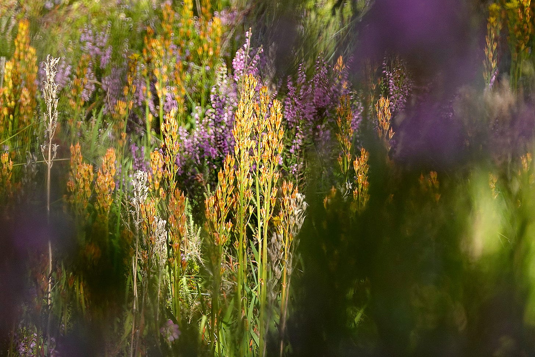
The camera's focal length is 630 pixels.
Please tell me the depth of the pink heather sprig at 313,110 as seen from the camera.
Roughly 0.579 m.

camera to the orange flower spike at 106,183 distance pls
Roughly 0.634 m.

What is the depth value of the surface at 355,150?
Roughly 0.558 m.

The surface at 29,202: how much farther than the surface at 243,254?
Roughly 0.088 m.

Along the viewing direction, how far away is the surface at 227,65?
Roughly 0.635 m.

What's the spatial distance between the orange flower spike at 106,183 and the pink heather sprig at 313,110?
Roughly 0.223 m.

